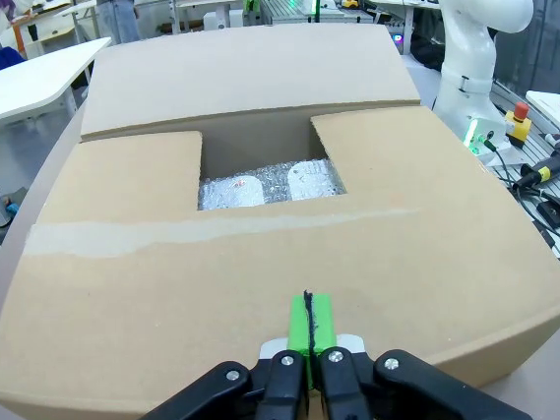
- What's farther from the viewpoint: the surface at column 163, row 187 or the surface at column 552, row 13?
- The surface at column 552, row 13
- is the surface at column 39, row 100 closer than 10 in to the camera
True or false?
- False
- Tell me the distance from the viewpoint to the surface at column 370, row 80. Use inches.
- Approximately 13.4 in
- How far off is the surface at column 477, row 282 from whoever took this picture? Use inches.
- Approximately 6.8 in
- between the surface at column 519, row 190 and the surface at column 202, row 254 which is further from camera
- The surface at column 519, row 190
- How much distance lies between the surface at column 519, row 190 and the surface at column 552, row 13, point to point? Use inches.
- Approximately 121.8 in
